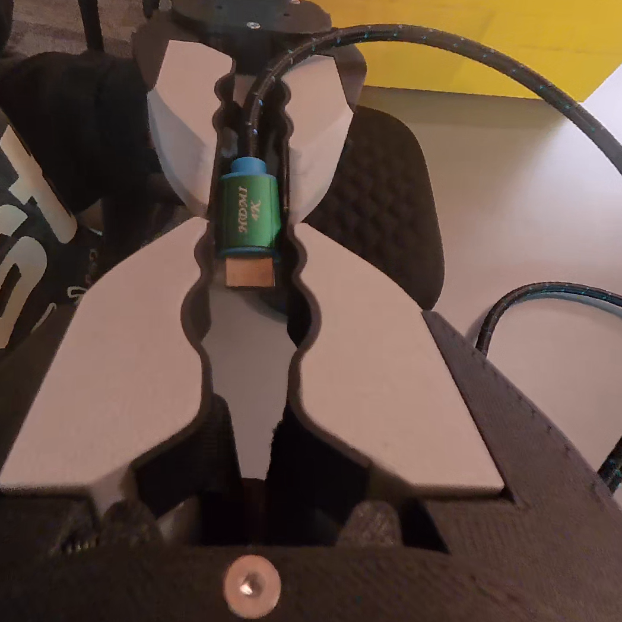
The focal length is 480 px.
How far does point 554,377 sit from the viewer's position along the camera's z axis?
300 millimetres

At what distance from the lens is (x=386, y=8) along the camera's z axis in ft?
1.052

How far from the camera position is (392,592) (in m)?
0.055

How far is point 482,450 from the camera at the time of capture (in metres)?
0.075

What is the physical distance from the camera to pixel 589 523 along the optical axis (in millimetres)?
68

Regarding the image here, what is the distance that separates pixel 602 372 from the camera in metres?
0.309

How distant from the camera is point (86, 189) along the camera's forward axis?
34.5cm
